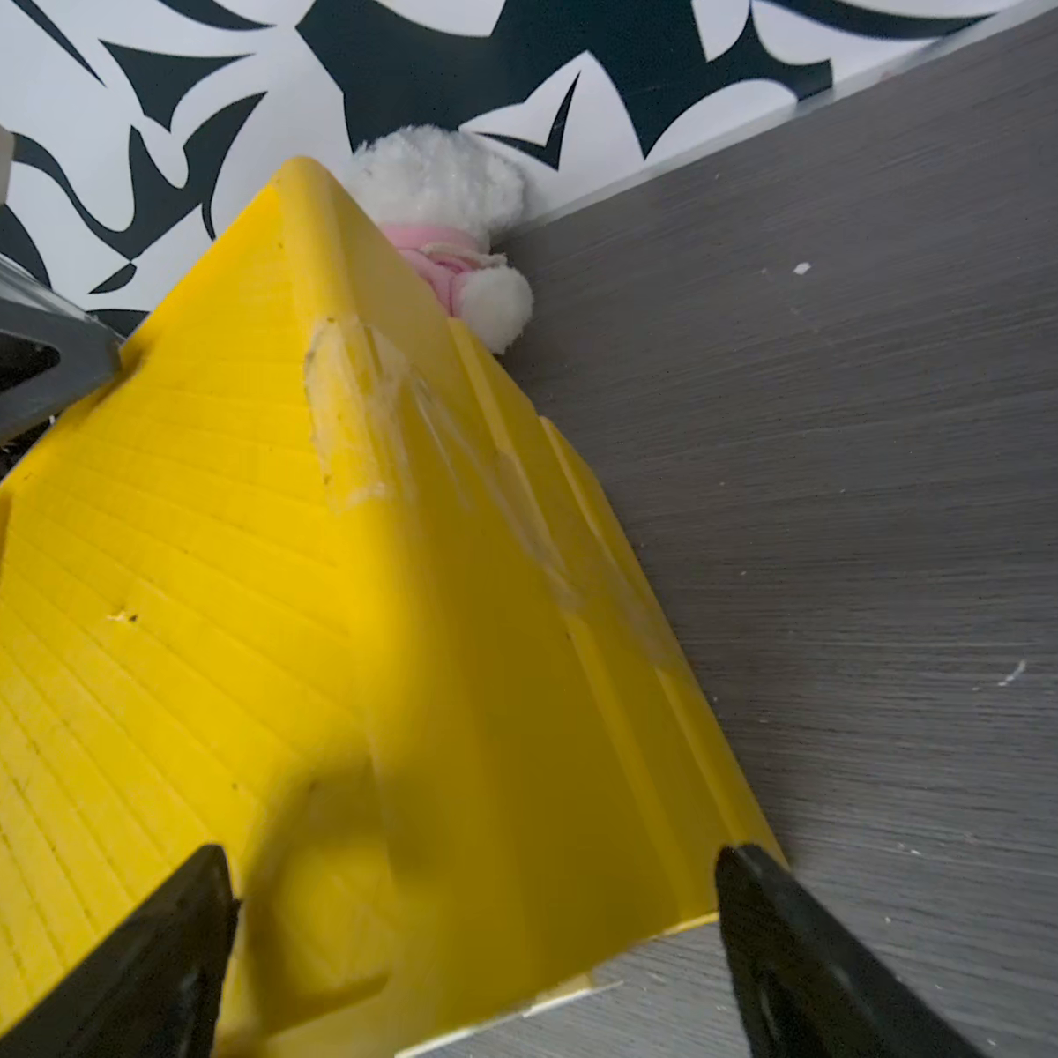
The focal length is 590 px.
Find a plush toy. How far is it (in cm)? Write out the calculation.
Location: (435, 189)
Edge pixels: (395, 132), (532, 301)
Size in pixels = √((532 − 395)² + (301 − 132)²) = 218 px
True size ≈ 14.3 cm
Distance = focal length × true size ÷ size in pixels = 590 × 14.3 ÷ 218 = 38.7 cm
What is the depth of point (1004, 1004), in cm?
19.4
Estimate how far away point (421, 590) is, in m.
0.10
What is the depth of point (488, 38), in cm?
38.4
